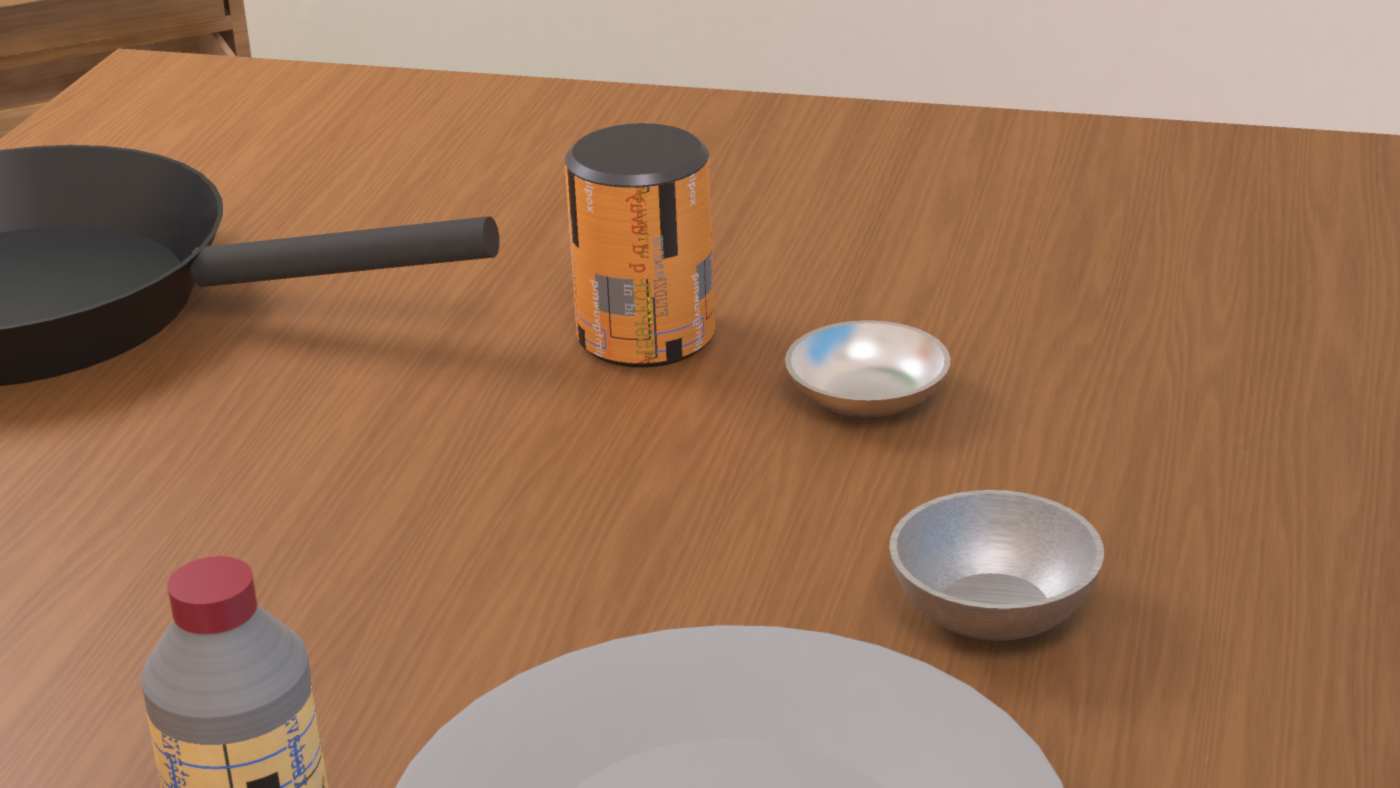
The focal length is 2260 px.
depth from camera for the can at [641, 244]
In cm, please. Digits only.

114.2

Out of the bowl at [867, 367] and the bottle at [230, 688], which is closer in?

bottle

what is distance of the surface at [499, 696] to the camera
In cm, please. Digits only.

90.9

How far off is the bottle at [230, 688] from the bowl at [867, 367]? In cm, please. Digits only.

46.1

